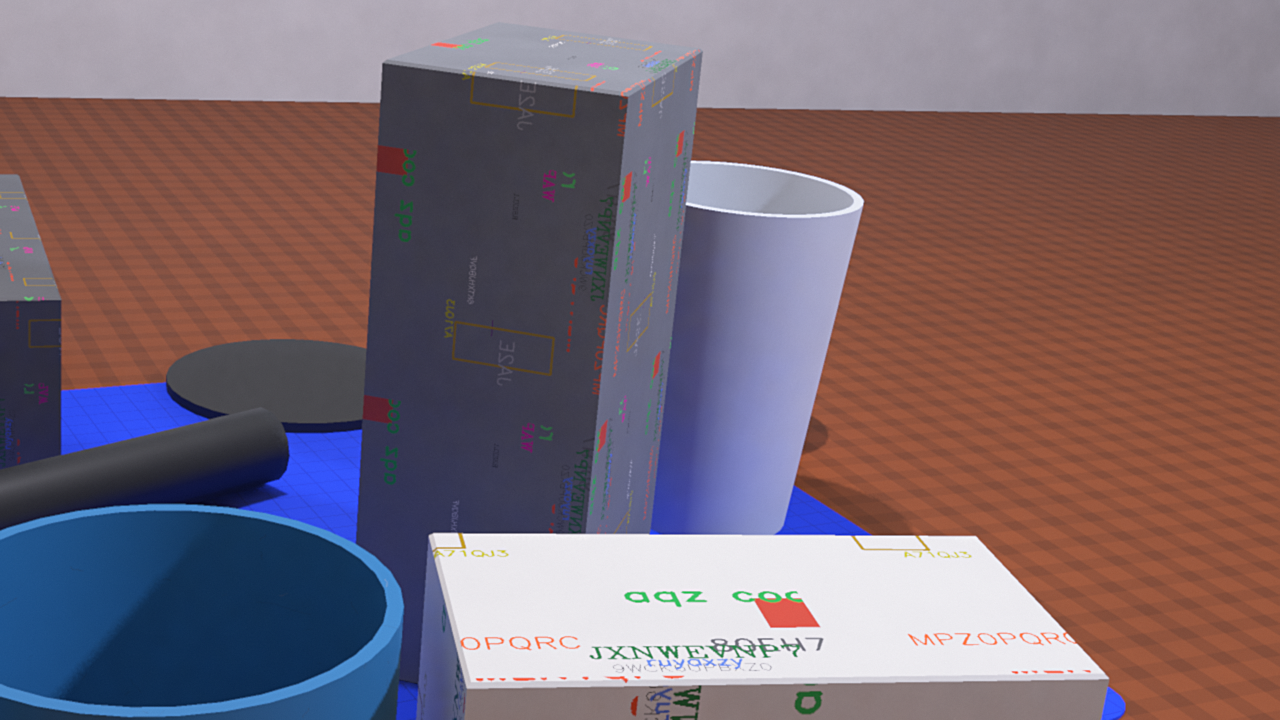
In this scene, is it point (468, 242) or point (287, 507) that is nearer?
point (468, 242)

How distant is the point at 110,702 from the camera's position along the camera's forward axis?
0.368 meters

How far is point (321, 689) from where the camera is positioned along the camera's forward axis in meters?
0.298

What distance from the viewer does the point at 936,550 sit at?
0.382 m

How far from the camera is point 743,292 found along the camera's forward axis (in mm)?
543

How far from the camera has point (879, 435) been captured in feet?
2.289

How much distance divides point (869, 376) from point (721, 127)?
57.6 cm

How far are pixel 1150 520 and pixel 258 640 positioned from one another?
14.83 inches

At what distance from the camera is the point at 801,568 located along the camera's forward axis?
14.39 inches

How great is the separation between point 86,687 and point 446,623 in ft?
0.277

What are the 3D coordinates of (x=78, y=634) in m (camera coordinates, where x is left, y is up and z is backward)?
(0.113, -0.055, -0.360)

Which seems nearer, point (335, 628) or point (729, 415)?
point (335, 628)

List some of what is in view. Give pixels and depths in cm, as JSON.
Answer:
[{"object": "cup", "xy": [748, 343], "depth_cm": 55.0}]

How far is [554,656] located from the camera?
1.044ft

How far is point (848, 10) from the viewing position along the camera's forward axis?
1422mm

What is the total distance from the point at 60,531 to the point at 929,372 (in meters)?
0.497

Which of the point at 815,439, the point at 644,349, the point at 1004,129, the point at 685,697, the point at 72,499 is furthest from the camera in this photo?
the point at 1004,129

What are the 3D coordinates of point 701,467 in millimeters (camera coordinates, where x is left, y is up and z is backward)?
(-20, -34, -567)
